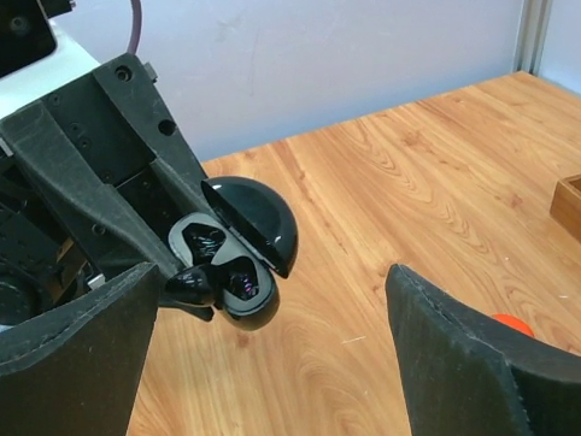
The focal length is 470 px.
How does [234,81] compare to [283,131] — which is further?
[283,131]

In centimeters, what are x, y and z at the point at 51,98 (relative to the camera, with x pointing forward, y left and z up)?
(21.0, 10.8, 5.4)

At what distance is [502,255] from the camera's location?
485 millimetres

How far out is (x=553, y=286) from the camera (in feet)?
1.463

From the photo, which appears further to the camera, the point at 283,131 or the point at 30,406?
the point at 283,131

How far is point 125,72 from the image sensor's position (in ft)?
0.713

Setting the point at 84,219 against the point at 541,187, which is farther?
the point at 541,187

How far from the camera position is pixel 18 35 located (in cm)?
20.4

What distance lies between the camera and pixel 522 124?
2.213 feet

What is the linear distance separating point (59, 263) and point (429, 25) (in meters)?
0.647

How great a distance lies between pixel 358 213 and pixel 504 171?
19.9 cm

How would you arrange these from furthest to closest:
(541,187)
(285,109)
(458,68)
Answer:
(458,68) → (285,109) → (541,187)

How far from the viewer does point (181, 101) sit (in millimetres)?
687

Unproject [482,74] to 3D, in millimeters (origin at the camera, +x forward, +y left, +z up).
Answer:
(824, -341, 255)

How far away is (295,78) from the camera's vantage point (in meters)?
0.721

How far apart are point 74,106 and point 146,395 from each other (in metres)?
0.291

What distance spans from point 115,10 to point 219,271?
55.2 cm

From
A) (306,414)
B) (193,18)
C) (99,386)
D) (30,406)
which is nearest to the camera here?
(30,406)

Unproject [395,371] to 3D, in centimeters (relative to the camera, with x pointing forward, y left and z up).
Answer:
(40.1, -9.0, -13.2)

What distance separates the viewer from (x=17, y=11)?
197 millimetres

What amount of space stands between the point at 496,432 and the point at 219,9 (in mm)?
654

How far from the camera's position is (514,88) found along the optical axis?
30.04 inches

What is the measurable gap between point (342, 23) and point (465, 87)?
249 mm
